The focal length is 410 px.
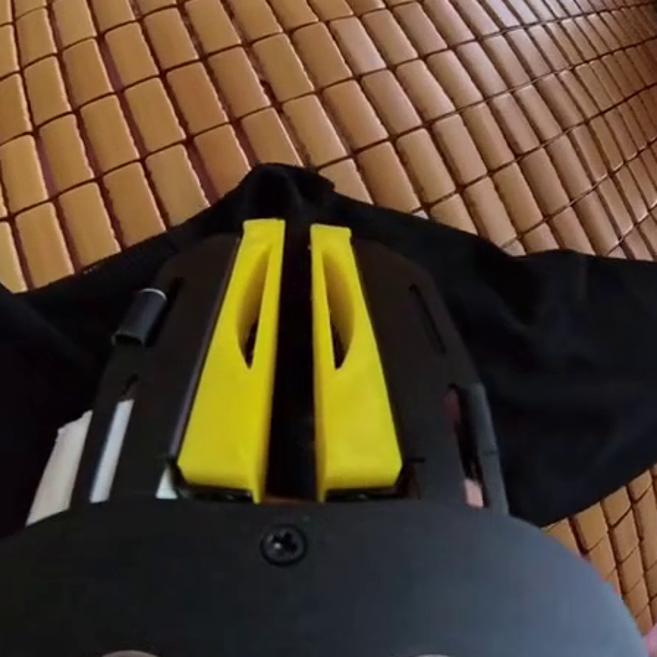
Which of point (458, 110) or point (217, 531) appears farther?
point (458, 110)

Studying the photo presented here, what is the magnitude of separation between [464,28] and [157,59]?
22.1 centimetres

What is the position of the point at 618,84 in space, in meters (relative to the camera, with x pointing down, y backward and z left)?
(-0.201, -0.279, -0.273)

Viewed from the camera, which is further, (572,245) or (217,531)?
(572,245)

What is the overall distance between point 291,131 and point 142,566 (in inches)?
8.53

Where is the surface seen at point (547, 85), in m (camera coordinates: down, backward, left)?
(-0.175, -0.257, -0.176)

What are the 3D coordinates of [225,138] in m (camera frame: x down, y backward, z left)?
(-0.102, -0.204, 0.057)

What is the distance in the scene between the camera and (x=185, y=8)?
7.71 inches

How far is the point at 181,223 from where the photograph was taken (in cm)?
19.4

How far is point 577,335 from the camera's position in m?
0.244

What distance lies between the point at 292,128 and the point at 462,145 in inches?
4.33

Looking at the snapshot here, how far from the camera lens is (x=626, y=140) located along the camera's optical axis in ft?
0.908

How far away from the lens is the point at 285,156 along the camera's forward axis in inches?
8.33

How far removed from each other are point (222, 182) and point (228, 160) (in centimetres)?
1.3

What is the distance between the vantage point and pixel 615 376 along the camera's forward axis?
0.249 m

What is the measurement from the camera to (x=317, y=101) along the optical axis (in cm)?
21.6

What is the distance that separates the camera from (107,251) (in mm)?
193

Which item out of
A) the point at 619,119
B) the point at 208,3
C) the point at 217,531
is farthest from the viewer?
the point at 619,119

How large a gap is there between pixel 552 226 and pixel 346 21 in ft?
0.644

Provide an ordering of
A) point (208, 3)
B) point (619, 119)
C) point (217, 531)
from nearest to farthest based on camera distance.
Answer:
point (217, 531) → point (208, 3) → point (619, 119)

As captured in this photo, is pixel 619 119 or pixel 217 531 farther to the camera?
pixel 619 119

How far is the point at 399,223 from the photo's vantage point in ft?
0.723

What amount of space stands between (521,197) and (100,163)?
26.0cm
